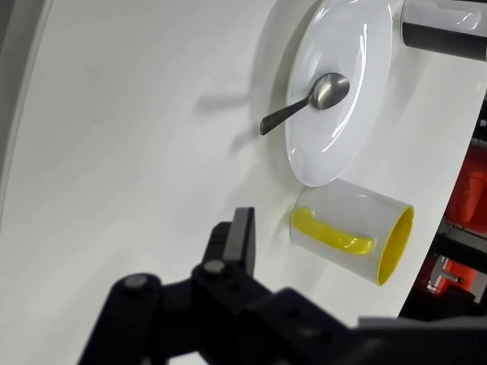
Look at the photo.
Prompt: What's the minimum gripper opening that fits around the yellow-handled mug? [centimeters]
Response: ~7.6 centimetres.

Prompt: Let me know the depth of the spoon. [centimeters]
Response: ~37.4 centimetres.

